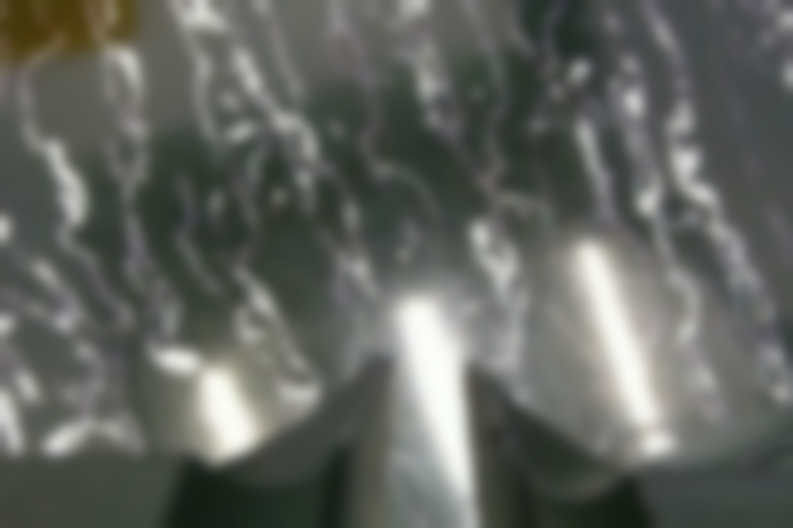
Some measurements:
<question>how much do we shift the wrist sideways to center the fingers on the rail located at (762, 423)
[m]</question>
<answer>0.254 meters right</answer>
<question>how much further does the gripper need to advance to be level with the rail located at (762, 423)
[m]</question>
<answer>0.114 meters</answer>
